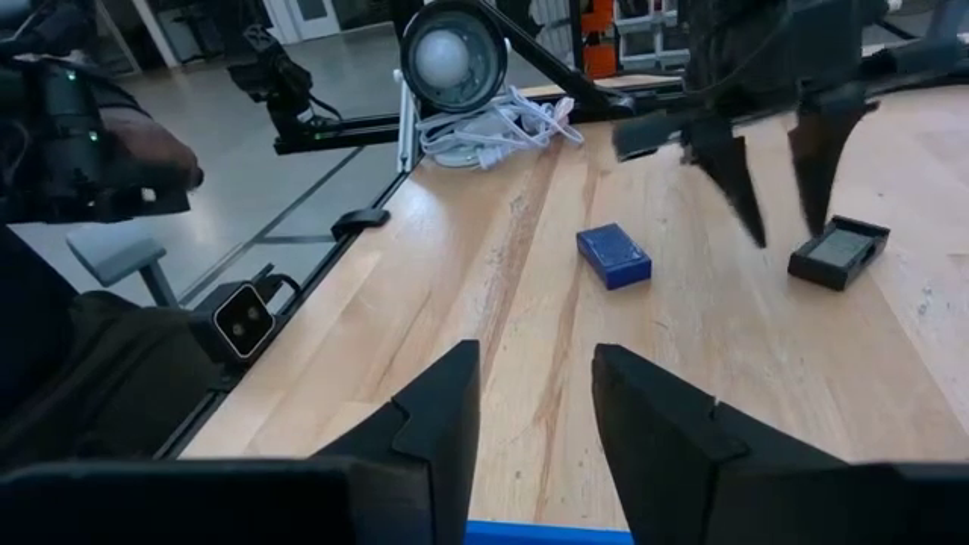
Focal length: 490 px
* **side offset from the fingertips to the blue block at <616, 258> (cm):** right 8
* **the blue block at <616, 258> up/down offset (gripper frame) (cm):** down 6
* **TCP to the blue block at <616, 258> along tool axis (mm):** 242
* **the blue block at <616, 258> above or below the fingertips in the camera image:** above
